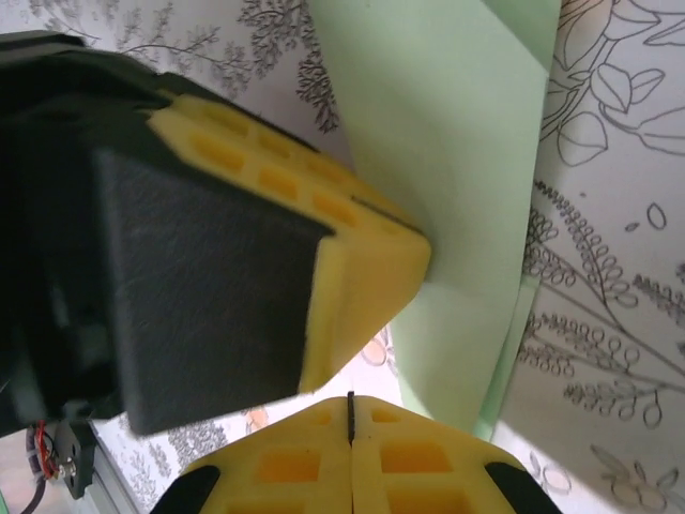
Prompt: Give me the depth of pixel x=635, y=404. Use metres. Number only.
Response: 0.079

Prompt: Give me the depth of pixel x=259, y=333. Use metres. Number only.
Response: 0.072

Prompt: Give me the depth of pixel x=331, y=23. Use metres. Number only.
Response: 0.108

Prompt: Give me the depth of pixel x=614, y=192. Use metres. Number only.
Response: 0.076

Prompt: Give me the depth of pixel x=288, y=446. Use metres. Number only.
Response: 0.070

Prompt: Give me the depth of pixel x=569, y=364. Use metres. Number only.
Response: 0.086

Prompt: From this vantage point, how far off is pixel x=49, y=236 in metres? Number only.
Response: 0.064

